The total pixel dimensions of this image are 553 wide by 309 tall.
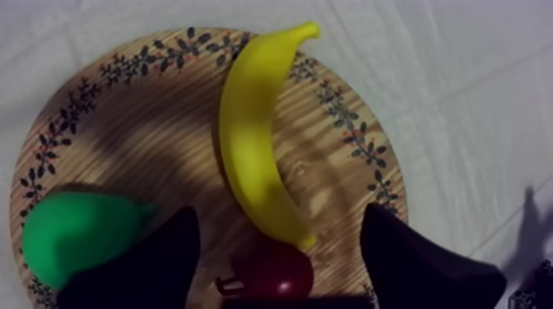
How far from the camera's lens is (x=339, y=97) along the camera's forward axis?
237mm

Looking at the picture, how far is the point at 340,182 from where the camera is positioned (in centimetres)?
24.5

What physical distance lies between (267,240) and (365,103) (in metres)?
0.129

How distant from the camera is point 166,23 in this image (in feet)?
0.693

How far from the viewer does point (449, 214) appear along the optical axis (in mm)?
277

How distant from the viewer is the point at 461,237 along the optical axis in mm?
282

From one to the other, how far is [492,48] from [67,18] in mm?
426

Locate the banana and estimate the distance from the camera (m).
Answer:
(246,140), 0.187 m

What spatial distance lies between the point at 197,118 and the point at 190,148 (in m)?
0.021

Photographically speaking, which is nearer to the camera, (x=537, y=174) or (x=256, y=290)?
(x=256, y=290)

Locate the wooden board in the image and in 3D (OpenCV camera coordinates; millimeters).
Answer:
(140,131), at (-94, -17, 206)

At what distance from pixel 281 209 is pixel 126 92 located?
0.131 meters

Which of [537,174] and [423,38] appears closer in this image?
[423,38]

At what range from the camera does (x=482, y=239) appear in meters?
0.291

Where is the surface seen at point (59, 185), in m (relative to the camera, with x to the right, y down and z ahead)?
(-0.156, 0.020, 0.190)

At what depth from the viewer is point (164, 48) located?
0.201m

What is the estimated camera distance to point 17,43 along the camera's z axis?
0.592 feet

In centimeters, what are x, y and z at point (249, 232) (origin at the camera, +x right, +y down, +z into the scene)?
(-2.0, 5.6, 23.3)

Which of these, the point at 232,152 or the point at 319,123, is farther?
the point at 319,123
